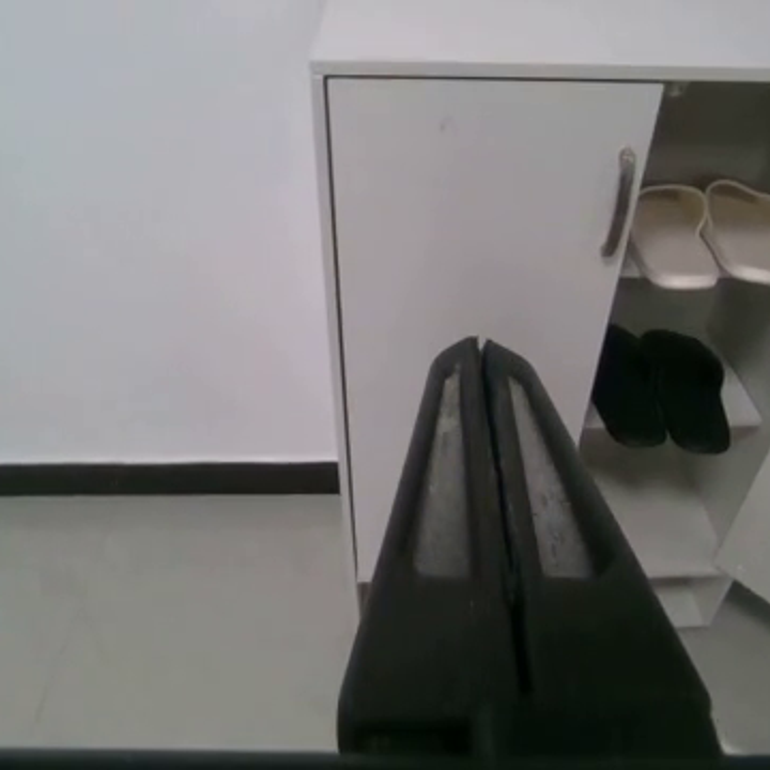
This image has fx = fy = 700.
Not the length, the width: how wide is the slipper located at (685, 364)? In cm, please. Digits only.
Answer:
8.0
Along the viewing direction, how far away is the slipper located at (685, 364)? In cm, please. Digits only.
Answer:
82.6
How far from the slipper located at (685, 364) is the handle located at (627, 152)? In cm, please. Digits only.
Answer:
39.1
